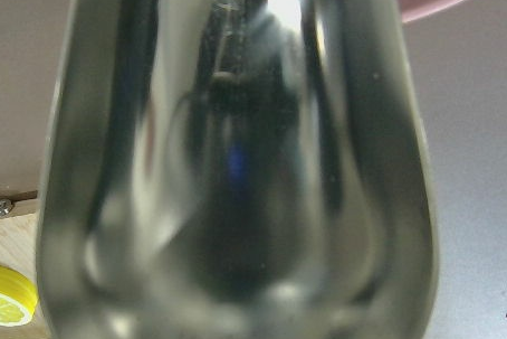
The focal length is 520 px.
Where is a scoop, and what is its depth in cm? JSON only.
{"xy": [236, 260], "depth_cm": 12.1}
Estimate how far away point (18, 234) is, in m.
0.38
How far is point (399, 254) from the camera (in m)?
0.13
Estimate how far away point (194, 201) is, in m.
0.12
